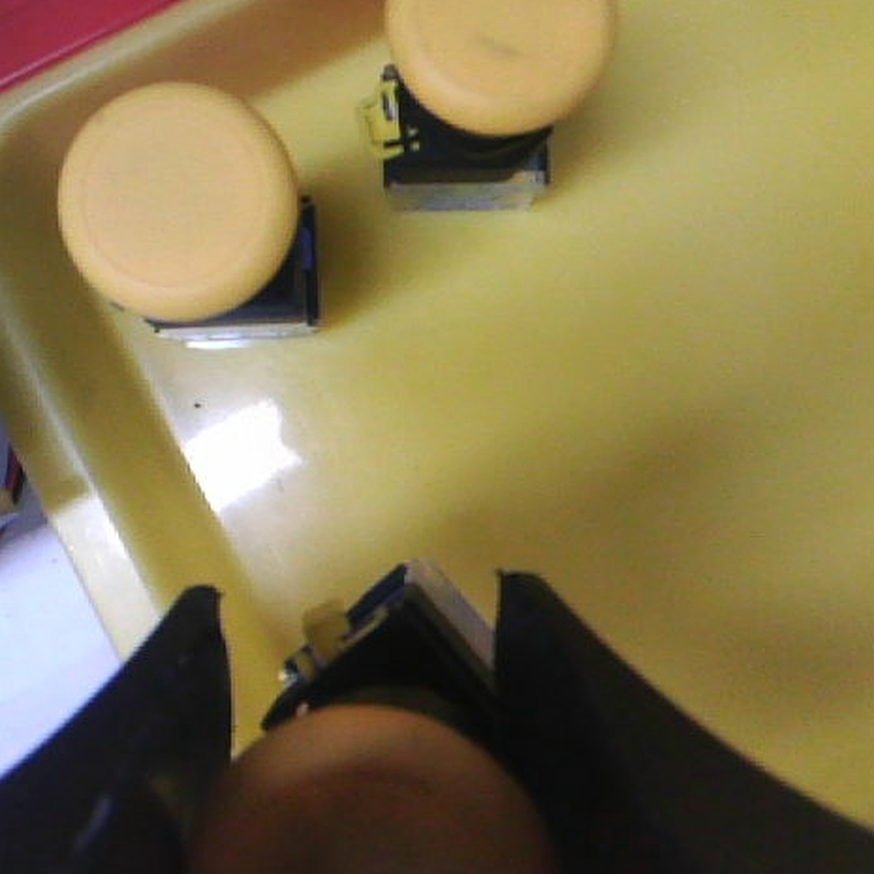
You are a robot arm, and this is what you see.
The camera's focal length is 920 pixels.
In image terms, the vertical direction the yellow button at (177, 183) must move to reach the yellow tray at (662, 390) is down.
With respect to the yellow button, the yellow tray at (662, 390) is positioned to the right in the frame.
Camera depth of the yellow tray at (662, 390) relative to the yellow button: farther.
